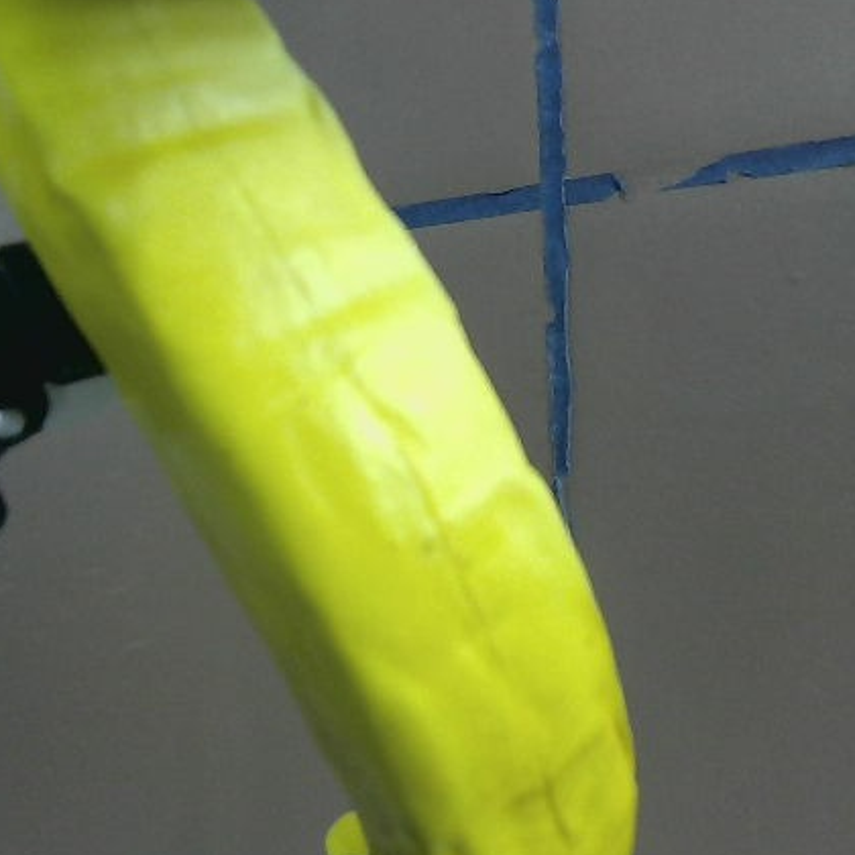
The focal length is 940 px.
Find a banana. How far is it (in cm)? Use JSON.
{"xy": [269, 320], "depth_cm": 11.0}
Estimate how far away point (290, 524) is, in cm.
10.8
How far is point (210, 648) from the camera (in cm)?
38.4
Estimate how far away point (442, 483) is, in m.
0.113
